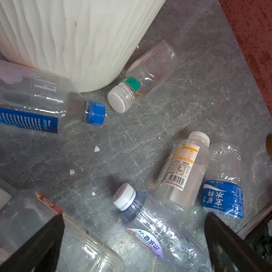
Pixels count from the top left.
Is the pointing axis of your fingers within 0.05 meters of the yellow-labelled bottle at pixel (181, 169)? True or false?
False
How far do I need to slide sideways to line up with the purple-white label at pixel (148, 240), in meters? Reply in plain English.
Lining my fingers up with the purple-white label at pixel (148, 240) takes a sideways move of 0.021 meters to the right.
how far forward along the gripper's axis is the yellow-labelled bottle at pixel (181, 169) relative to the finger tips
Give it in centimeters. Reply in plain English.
For the fingertips to be even with the yellow-labelled bottle at pixel (181, 169), the arm must advance 13.4 centimeters.
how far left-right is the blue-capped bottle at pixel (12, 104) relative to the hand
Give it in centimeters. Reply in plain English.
The sideways correction needed to align the end effector with the blue-capped bottle at pixel (12, 104) is 12.7 centimeters to the left.
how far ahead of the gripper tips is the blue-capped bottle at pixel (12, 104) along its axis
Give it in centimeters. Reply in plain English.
The blue-capped bottle at pixel (12, 104) lies ahead of the gripper tips, along the gripper axis, by 9.9 centimeters.
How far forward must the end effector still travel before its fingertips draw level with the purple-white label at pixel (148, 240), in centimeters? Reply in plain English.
Along the gripper's pointing direction, the purple-white label at pixel (148, 240) lies ahead of the fingertips by 5.7 centimeters.
